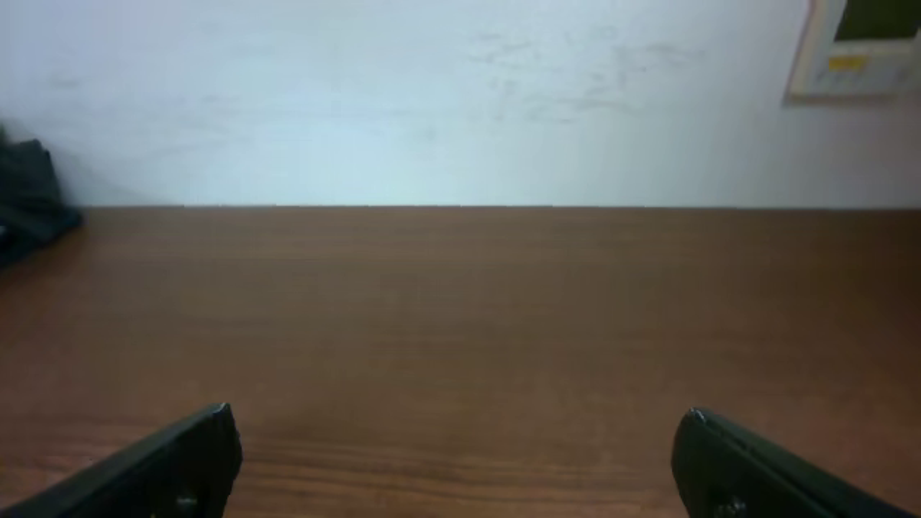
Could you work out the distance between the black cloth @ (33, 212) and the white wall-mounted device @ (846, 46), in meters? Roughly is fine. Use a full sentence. The white wall-mounted device @ (846, 46) lies at a distance from the black cloth @ (33, 212) of about 0.97 meters.
